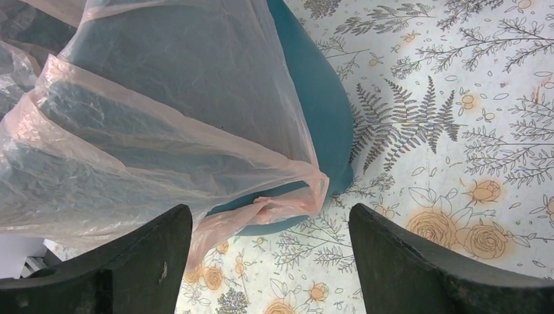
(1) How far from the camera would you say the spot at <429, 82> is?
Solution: 33 cm
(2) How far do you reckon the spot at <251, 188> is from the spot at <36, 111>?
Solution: 11 cm
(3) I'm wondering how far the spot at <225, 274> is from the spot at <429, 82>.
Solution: 30 cm
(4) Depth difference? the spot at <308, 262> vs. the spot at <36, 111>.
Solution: 23 cm
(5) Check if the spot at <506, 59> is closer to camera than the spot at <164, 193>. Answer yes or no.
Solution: no
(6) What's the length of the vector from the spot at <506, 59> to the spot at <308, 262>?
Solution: 26 cm
